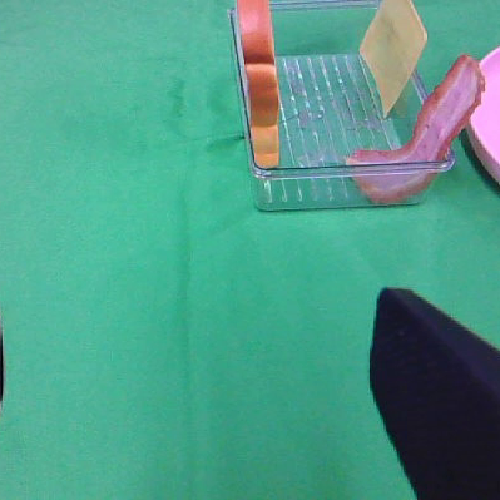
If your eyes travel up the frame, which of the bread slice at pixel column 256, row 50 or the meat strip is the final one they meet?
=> The bread slice
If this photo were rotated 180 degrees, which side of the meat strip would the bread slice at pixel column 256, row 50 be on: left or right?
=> Right
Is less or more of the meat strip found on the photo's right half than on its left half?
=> More
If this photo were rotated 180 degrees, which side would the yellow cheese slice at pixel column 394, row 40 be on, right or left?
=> Left
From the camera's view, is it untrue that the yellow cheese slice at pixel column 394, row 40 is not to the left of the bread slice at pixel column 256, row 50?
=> No
